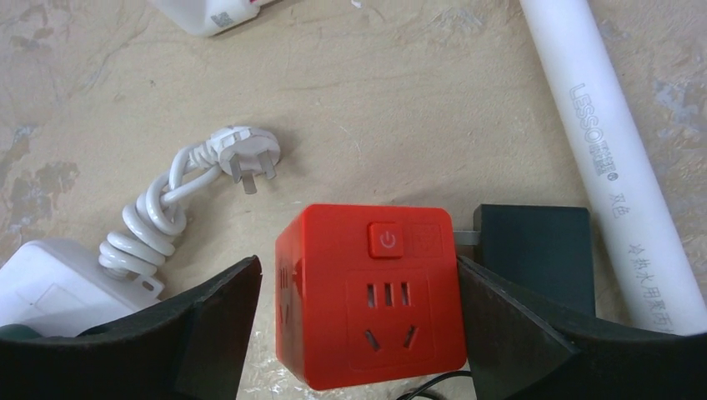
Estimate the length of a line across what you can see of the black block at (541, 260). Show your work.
True span ≈ 4.4 cm
Edges: (480, 259), (592, 262)
Span in the image = √((592 - 480)² + (262 - 259)²) = 112 px
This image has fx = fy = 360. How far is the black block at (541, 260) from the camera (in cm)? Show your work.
Depth = focal length × true span / span in the image = 360 × 4.4 / 112 = 14.1 cm
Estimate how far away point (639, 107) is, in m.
0.173
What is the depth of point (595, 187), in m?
0.154
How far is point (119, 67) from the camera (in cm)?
25.0
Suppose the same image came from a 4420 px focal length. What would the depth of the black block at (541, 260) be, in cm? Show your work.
Depth = focal length × true span / span in the image = 4420 × 4.4 / 112 = 173.6 cm
